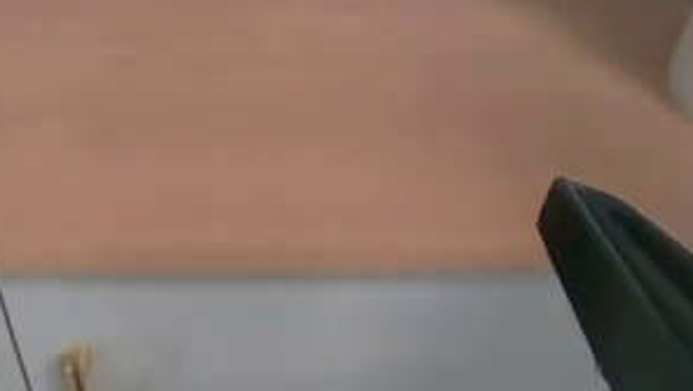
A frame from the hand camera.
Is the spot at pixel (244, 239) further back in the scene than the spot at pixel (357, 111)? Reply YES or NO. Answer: NO.
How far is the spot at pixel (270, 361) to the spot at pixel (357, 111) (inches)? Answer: It's about 6 inches.
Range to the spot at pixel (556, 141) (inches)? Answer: Maybe 18 inches.
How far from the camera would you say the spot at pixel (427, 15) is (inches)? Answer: Roughly 22 inches from the viewpoint.
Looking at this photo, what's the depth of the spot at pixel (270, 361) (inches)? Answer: Depth: 16 inches.
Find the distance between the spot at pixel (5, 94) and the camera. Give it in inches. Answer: Roughly 17 inches from the viewpoint.
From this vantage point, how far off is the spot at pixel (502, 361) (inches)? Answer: Estimated at 17 inches.
